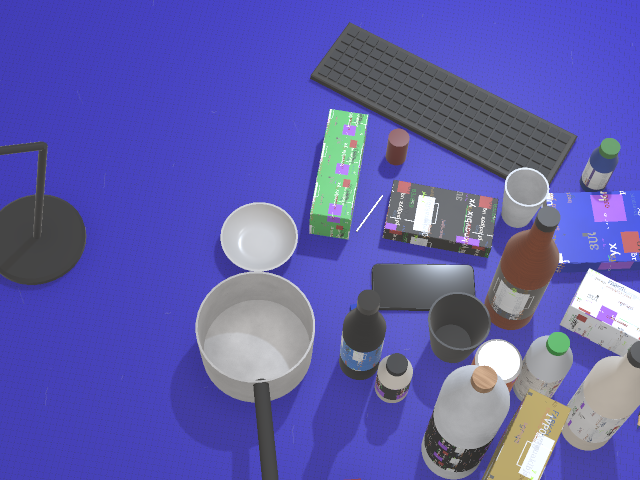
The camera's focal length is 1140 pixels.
* **farther from viewpoint the keyboard at column 441, row 106 vs the bottle at column 465, row 421:** the keyboard
* **the box at column 441, row 218 depth:** 1.8 m
* **the cup at column 524, row 192 depth:** 1.8 m
* **point column 586, row 267 distance from lens:** 1.8 m
* **depth at point column 638, row 22:** 2.0 m
* **point column 256, row 294 distance from viewpoint:** 1.7 m
* **point column 337, row 293 depth value:** 1.8 m
* **point column 523, row 220 distance to camera:** 1.8 m
